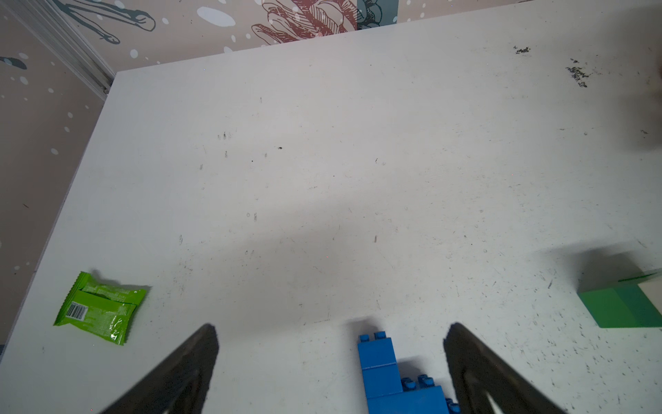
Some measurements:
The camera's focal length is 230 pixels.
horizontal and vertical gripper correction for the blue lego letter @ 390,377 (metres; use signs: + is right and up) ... [+0.052, -0.126]
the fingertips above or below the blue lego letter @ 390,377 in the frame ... above
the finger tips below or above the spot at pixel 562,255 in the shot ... below
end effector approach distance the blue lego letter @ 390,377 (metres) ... 0.051
